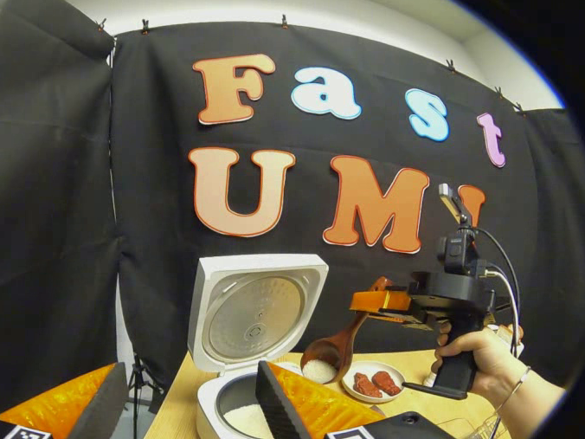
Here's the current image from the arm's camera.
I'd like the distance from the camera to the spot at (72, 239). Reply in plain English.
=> The depth of the spot at (72, 239) is 54.4 cm.
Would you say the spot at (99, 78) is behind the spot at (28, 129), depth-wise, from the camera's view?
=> Yes.
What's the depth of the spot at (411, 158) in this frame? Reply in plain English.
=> The estimated depth of the spot at (411, 158) from the camera is 84.6 cm.
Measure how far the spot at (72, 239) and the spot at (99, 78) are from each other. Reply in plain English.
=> Taking depth into account, the spot at (72, 239) and the spot at (99, 78) are 61.7 cm apart.
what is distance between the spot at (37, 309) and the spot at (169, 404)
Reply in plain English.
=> The spot at (37, 309) and the spot at (169, 404) sit about 40.8 cm from each other.
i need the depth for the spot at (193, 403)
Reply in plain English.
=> The depth of the spot at (193, 403) is 45.9 cm.
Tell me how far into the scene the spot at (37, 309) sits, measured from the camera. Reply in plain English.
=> From the viewpoint of this photo, the spot at (37, 309) is 39.1 cm away.
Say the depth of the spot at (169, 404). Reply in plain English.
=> The spot at (169, 404) lies at roughly 43.6 cm from the camera.
